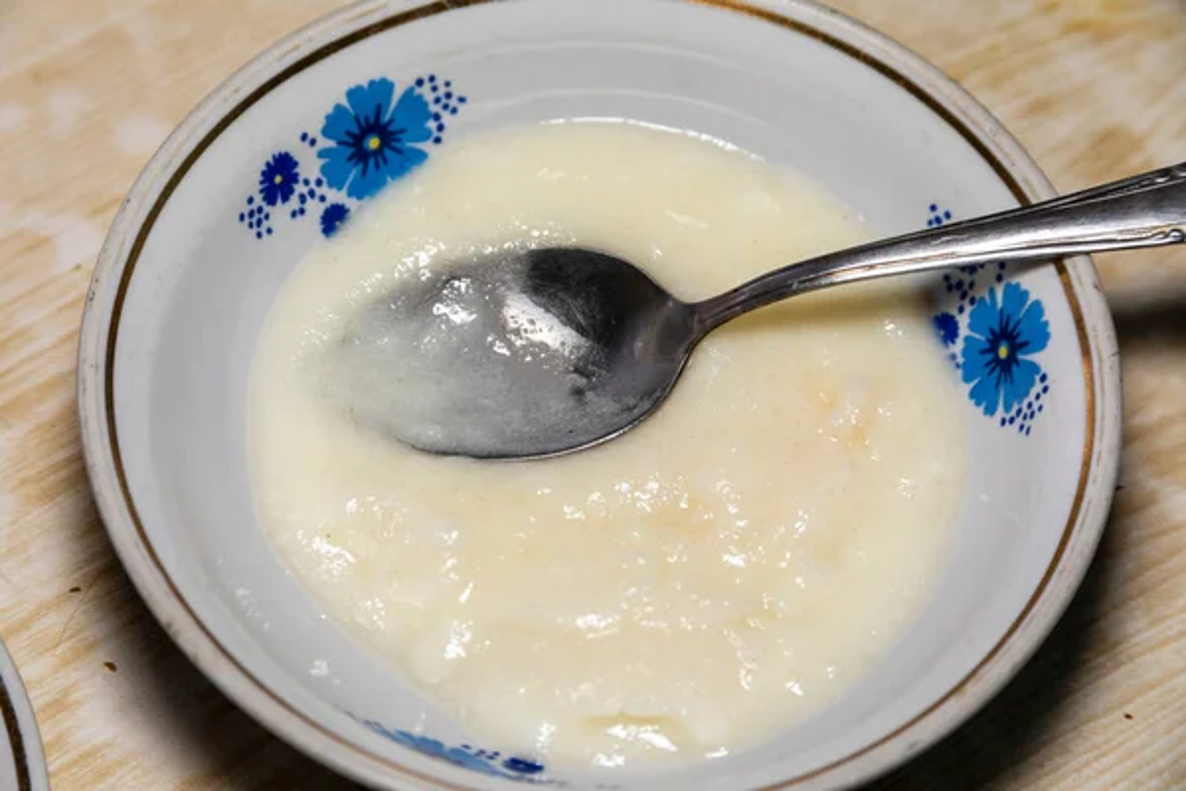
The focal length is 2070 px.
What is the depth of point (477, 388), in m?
0.388
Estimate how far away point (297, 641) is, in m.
0.354
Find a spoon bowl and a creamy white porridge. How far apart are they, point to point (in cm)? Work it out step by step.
Spoon bowl: at (512, 354), depth ≈ 39.2 cm
Creamy white porridge: at (649, 515), depth ≈ 37.1 cm
Gap across the image ≈ 3.9 cm
Depth gap = 39.2 - 37.1 = 2.1 cm
Total distance = √(gap across the image² + depth gap²) = √(3.9² + 2.1²) = 4.4 cm
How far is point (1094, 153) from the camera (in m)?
0.448
